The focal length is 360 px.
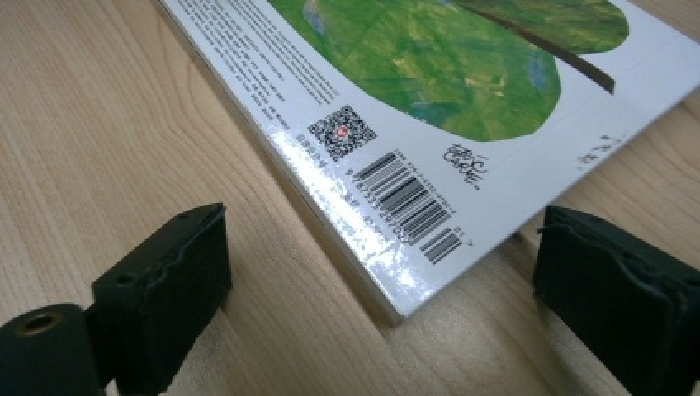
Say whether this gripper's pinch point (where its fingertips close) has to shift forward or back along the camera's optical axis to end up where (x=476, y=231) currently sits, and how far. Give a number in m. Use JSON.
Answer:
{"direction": "back", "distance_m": 0.018}

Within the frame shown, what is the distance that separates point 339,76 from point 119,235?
0.083 m

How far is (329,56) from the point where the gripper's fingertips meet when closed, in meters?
0.056

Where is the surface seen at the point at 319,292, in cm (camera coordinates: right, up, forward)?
(-0.8, -2.7, 10.1)

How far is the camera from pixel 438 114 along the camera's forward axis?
10.8 centimetres

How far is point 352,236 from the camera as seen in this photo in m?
0.093

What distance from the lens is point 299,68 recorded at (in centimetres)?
11.6

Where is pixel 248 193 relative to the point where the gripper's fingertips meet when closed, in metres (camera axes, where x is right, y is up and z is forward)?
(-0.041, 0.008, 0.001)

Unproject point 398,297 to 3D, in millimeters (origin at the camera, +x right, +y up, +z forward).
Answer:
(12, -24, 87)

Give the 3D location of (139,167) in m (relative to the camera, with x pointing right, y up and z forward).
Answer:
(-0.069, 0.010, 0.118)

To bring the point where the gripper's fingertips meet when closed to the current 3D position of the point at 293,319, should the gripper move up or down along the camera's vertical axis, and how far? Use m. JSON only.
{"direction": "down", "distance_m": 0.027}

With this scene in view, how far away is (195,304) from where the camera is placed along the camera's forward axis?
70 mm

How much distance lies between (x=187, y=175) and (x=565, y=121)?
120 millimetres

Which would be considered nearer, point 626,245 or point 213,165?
point 626,245

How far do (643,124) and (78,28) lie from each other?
208 millimetres

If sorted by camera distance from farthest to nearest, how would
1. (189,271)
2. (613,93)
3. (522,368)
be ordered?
(613,93) → (522,368) → (189,271)

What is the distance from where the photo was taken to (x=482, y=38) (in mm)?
121

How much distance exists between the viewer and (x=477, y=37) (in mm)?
121

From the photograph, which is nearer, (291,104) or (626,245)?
(626,245)

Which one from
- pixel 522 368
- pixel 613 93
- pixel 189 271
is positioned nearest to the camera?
pixel 189 271

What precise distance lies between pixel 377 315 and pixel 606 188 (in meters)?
0.083

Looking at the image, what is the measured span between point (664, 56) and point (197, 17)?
0.161m

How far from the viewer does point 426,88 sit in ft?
0.368

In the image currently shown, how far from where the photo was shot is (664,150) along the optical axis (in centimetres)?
11.8

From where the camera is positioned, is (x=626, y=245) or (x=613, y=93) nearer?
(x=626, y=245)

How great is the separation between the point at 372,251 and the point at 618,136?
0.082 meters

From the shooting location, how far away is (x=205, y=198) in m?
0.113
